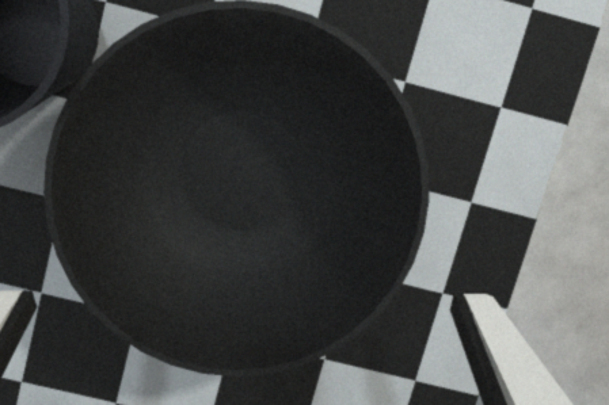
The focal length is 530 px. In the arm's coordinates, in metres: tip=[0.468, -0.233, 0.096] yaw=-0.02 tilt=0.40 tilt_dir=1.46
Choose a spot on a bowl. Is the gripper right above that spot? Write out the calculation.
Bowl: at (236, 188)
Spot straight below the gripper: (251, 168)
Gap right in the picture ≈ -0.008 m
Gap up in the picture ≈ -0.010 m
Picture right, in the arm's axes = (cos(yaw), sin(yaw)) = (cos(-0.02), sin(-0.02)) = (1.000, -0.020)
Picture up, in the arm's axes = (-sin(yaw), cos(yaw)) = (0.020, 1.000)
Move = gap right × picture right + gap up × picture up = -0.008 × (1.000, -0.020) + (-0.010) × (0.020, 1.000) = (-0.008, -0.010) m
New position = tip + move = (0.468, -0.233) + (-0.008, -0.010) = (0.460, -0.243) m
Distance to move = √((-0.008)² + (-0.010)²) = 0.013 m
Lined up (within 0.02 m)? 0.013 < 0.02, so yes
